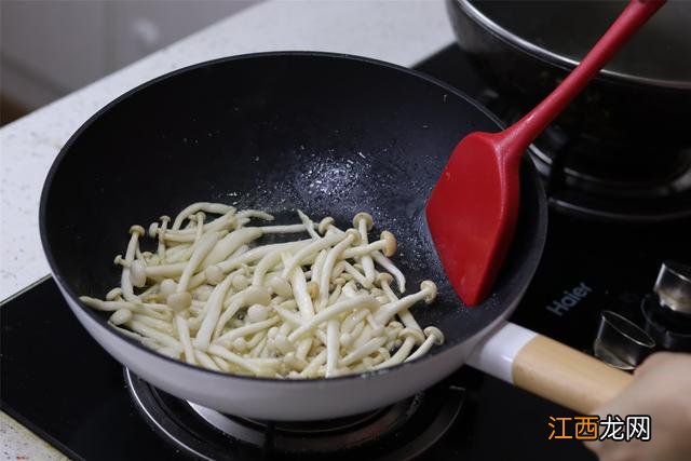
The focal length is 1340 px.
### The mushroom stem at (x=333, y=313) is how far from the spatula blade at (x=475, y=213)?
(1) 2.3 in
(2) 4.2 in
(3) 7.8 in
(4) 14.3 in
2

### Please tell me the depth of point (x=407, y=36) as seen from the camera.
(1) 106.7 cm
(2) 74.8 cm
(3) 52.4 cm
1

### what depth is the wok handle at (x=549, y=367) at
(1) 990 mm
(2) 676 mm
2

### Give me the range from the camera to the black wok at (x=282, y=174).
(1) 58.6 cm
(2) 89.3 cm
2

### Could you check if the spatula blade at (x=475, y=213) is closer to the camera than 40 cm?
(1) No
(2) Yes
1

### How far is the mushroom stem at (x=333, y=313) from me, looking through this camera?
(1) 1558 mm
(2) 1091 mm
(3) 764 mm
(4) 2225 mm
3

